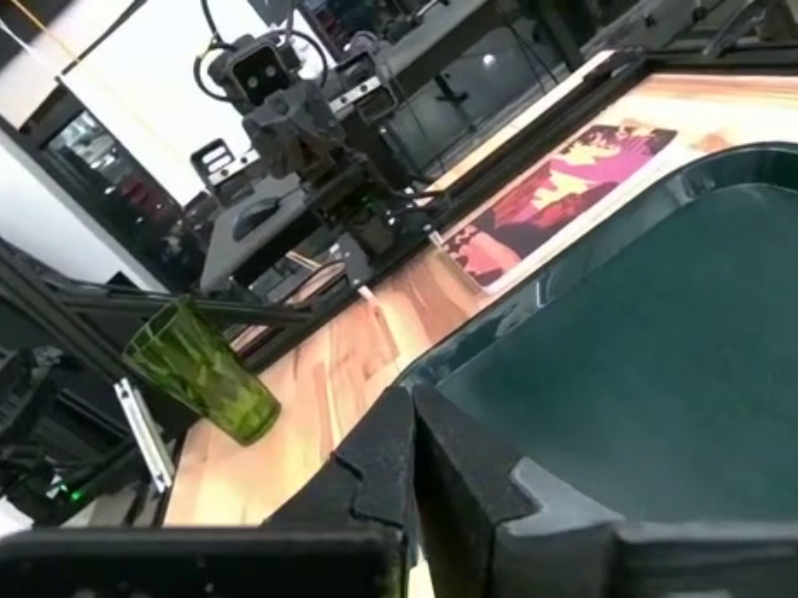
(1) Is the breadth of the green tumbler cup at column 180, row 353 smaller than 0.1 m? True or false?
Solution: true
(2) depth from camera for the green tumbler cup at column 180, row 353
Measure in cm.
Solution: The depth is 55 cm.
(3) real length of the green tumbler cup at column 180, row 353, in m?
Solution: Roughly 0.17 m at its longest.
